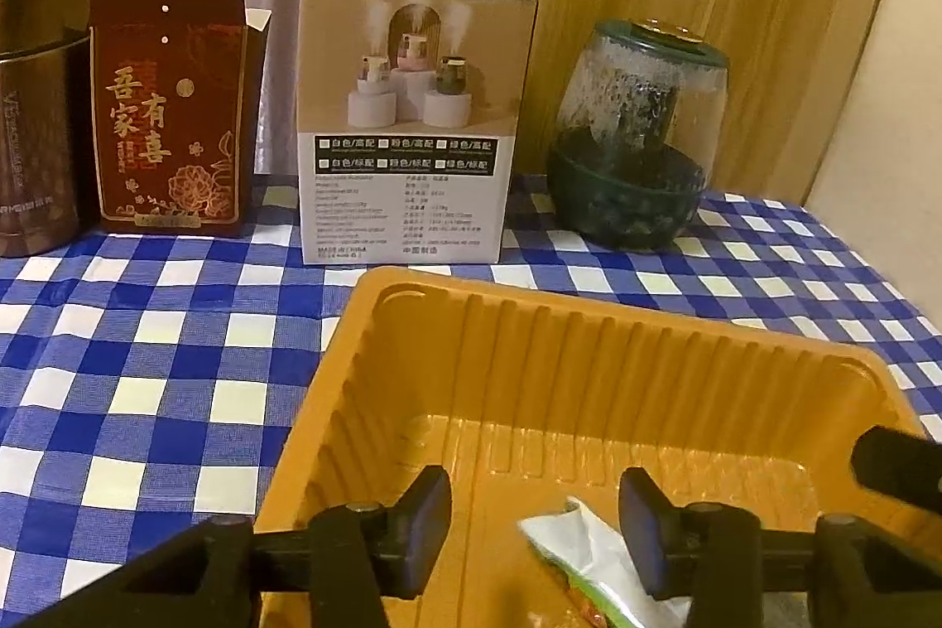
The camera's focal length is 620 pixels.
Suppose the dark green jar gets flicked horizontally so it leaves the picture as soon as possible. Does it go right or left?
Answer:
right
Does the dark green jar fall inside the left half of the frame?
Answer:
no
